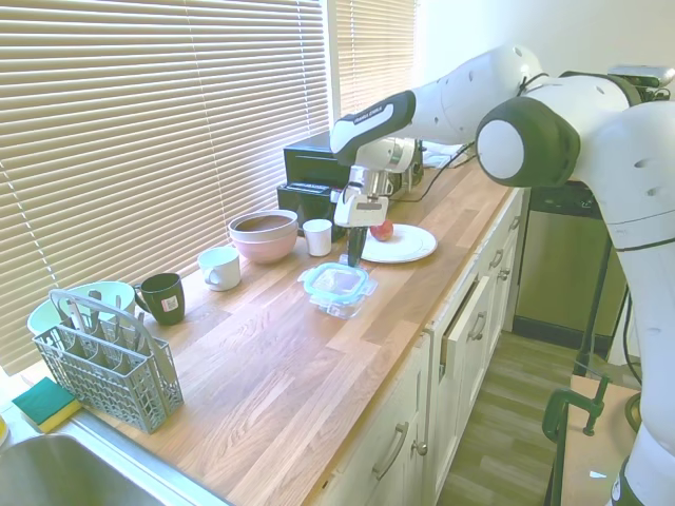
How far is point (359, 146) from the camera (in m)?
0.76
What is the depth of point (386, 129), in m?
0.68
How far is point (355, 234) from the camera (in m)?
0.95
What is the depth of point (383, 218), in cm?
102.6
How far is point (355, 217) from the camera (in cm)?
90.3
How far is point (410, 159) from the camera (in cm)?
82.7
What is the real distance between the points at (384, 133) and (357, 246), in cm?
33.0
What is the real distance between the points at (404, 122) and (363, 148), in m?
0.13
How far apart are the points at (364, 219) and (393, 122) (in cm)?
31.0
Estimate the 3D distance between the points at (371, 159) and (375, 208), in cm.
19.4
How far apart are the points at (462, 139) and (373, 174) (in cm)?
29.6
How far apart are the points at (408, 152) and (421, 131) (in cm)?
17.0
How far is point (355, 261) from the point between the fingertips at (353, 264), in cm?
1.5
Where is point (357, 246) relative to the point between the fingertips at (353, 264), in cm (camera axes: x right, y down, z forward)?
0.6, -4.2, -2.6
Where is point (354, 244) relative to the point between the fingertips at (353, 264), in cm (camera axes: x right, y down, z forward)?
0.1, -4.7, -2.5
